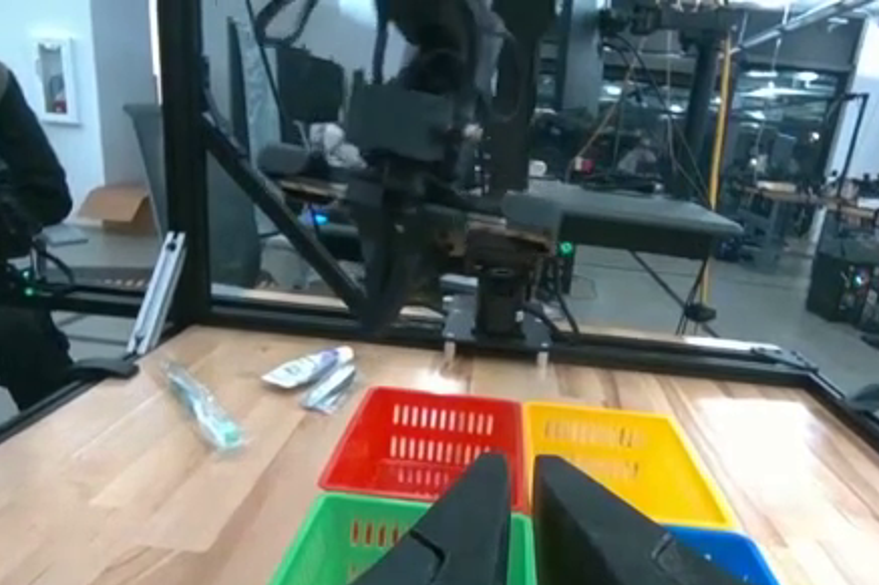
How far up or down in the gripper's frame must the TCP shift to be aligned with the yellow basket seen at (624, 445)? 17.2 cm down.
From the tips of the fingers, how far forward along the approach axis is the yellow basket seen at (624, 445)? 34.3 cm.
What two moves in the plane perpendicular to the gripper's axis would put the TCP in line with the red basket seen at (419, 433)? 5.1 cm left, 16.4 cm down.
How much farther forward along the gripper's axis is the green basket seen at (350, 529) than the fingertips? 19.5 cm.
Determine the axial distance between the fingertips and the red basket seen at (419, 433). 34.5 cm.
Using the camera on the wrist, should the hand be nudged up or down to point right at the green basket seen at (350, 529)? Down.
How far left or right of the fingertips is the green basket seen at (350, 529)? 7.5 cm left.
